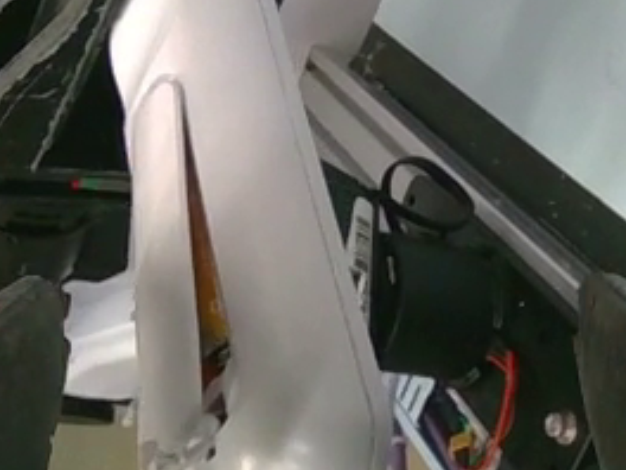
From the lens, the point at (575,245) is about 0.464 m away.
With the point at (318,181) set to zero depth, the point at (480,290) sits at 0.298 m.
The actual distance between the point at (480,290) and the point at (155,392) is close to 0.317 m.
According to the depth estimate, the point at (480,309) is 0.453 m from the camera.
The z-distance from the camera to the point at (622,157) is 0.430 m.
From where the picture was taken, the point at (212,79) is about 0.164 m away.
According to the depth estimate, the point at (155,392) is 0.155 m from the camera.
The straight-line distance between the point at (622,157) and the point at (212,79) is 0.305 m.
